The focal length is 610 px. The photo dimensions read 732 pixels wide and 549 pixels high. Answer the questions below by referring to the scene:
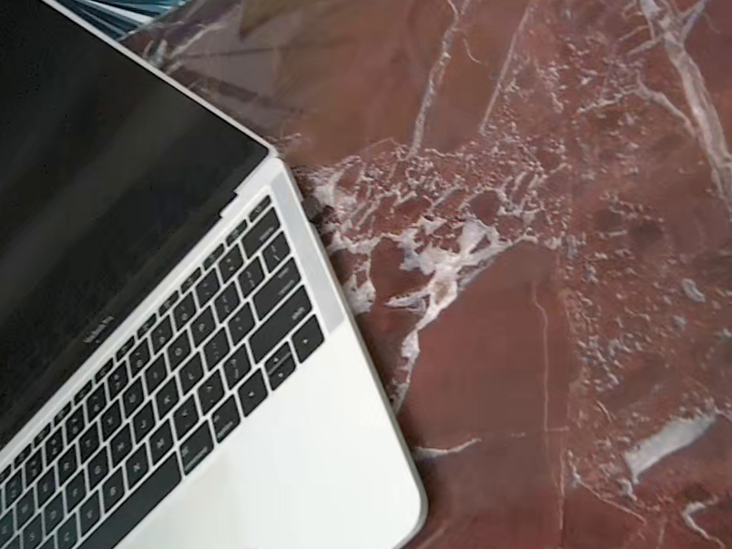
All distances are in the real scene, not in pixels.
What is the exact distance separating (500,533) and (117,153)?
259 millimetres

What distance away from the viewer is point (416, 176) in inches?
12.06

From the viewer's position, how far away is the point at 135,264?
404mm

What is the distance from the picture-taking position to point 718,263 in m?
0.196

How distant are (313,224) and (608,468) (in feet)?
0.654

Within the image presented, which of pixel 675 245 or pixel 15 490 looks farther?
pixel 15 490

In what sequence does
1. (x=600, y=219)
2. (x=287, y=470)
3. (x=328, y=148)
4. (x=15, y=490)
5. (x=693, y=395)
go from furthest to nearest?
(x=15, y=490), (x=328, y=148), (x=287, y=470), (x=600, y=219), (x=693, y=395)

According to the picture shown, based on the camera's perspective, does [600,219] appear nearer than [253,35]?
Yes

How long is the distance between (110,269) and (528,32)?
26.8 centimetres

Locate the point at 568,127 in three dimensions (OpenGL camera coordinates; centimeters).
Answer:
(8.9, 6.1, -25.4)

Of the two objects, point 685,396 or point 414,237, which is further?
point 414,237

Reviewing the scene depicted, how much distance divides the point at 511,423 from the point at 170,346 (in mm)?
213

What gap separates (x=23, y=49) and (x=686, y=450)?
1.026ft

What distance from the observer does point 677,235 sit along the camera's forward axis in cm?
20.8

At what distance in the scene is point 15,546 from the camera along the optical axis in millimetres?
414

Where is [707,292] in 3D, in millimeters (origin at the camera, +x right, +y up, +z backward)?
(120, -6, -195)

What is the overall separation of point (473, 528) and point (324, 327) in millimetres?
113

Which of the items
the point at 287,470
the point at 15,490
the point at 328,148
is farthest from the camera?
the point at 15,490

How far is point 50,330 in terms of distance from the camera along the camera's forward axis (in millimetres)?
418

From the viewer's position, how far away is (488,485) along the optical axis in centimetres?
23.4

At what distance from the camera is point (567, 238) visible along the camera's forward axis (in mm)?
240

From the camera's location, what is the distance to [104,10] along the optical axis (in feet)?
1.969

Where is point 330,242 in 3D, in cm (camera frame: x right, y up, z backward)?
(-1.5, 1.6, -33.2)
